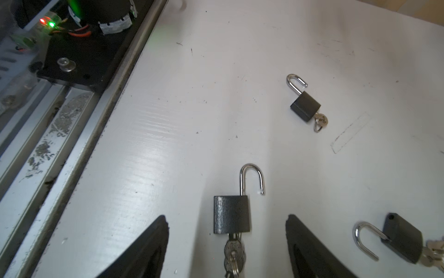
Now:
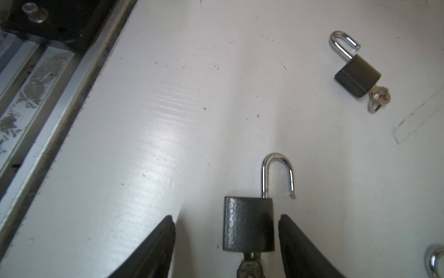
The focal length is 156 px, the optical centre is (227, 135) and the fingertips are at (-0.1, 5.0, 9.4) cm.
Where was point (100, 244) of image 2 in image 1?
[121, 239]
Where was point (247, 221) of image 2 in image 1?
[230, 212]
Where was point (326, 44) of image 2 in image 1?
[284, 83]
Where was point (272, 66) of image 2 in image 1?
[246, 100]
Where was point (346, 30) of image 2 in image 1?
[297, 73]
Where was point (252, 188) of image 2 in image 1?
[233, 189]
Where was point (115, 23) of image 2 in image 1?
[126, 68]
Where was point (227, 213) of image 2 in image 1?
[216, 207]
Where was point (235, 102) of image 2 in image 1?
[219, 127]
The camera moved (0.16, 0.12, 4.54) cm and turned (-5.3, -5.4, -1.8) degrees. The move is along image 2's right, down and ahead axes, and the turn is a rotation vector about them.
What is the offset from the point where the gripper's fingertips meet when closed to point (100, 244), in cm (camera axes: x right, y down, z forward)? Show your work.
Match in image 1: (121, 239)
Lens distortion: small
Corrected for the turn = (121, 239) rotated by (5.3, 5.4, 1.8) degrees = (143, 212)
Parallax in x = 143 - 100 = 43 px
Pixels from centre = 143 - 227 = -84 px
Depth = (focal length * move right - pixels from centre * move ahead) / parallax = (156 * 0.16 - (-84) * 4.54) / 43 = (24.96 - (-381.36)) / 43 = 406.32 / 43 = 9.4 cm
Right of the camera ~ -7.7 cm
Down from the camera ~ 6.2 cm
From the fingertips = (right, down, depth) - fingertips = (-7.7, 6.2, 9.4) - (-0.1, 5.0, 9.4) = (-7.6, 1.2, 0.0) cm
Between the fingers? no
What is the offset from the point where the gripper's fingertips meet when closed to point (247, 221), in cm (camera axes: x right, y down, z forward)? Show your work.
Match in image 1: (230, 212)
Lens distortion: small
Corrected for the turn = (230, 212) rotated by (5.3, 5.4, 1.8) degrees = (242, 195)
Parallax in y = 195 - 221 = -26 px
Pixels from centre = 195 - 135 = 60 px
Depth = (focal length * move down - pixels from centre * move ahead) / parallax = (156 * 0.12 - 60 * 4.54) / (-26) = (18.72 - 272.4) / (-26) = -253.68 / (-26) = 9.8 cm
Right of the camera ~ 1.2 cm
Down from the camera ~ 5.1 cm
From the fingertips = (right, down, depth) - fingertips = (1.2, 5.1, 9.8) - (-0.1, 5.0, 9.4) = (1.3, 0.1, 0.4) cm
Between the fingers? yes
